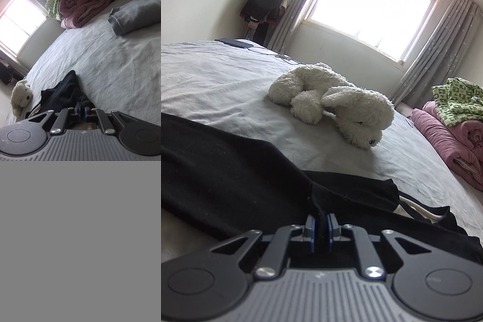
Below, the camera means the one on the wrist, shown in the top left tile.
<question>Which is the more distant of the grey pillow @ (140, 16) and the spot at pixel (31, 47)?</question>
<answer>Looks like the spot at pixel (31, 47).</answer>
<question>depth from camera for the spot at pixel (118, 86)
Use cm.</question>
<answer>Depth: 14.6 cm.</answer>
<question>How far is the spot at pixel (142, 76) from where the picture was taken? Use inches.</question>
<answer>4.7 in, roughly.</answer>
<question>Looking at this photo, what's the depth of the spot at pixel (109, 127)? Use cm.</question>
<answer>Roughly 5.9 cm from the viewpoint.</answer>
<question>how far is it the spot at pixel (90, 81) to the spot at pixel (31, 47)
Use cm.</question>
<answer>Just about 244.2 cm.</answer>
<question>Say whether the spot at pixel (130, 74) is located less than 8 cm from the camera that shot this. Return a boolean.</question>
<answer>false</answer>
